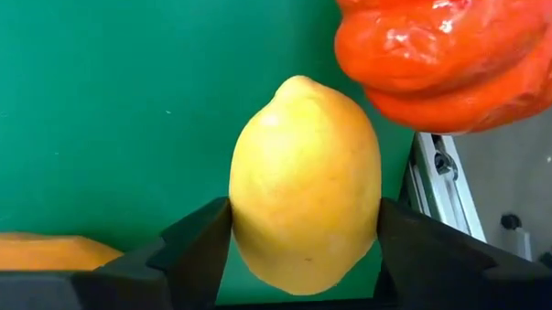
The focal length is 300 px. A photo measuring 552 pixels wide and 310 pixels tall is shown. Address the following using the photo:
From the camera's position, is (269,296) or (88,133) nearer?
(88,133)

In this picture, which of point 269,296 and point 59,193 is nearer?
point 59,193

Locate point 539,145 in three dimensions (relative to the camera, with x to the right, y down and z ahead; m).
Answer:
(0.133, -0.005, 0.146)

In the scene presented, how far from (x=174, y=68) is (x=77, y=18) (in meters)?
0.036

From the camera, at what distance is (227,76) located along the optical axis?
11.8cm

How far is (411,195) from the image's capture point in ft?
0.477

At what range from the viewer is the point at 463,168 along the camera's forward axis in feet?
0.479

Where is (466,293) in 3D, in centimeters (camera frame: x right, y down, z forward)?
(4.0, 2.9, 6.1)

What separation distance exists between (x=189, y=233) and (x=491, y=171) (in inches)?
6.00

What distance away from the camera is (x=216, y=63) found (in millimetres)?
116

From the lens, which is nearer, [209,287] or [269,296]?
[209,287]

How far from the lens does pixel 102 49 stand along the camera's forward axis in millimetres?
110

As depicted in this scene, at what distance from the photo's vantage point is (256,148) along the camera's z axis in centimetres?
9.1

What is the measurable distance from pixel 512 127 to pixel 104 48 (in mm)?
182

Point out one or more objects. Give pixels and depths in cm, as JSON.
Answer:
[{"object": "lemon", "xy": [305, 184], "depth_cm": 8.6}]

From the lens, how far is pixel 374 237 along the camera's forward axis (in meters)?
0.103

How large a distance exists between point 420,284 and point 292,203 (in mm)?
41

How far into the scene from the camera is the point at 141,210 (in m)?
0.133
